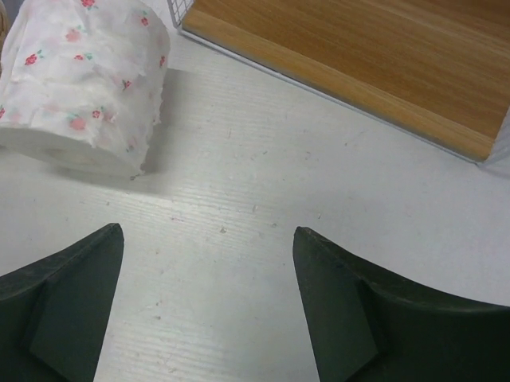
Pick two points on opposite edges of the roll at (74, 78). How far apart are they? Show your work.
Real size ≈ 10.9 cm
Endpoints: (2, 65), (160, 94)
Size in pixels = √((160 - 2)² + (94 - 65)²) = 161 px
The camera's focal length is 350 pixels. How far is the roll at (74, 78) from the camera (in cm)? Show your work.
Depth = focal length × real size / size in pixels = 350 × 10.9 / 161 = 23.7 cm
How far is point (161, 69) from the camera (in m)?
0.27
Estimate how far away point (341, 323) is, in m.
0.10
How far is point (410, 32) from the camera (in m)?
0.31
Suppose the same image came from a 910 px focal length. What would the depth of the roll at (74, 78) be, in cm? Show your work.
Depth = focal length × real size / size in pixels = 910 × 10.9 / 161 = 61.6 cm
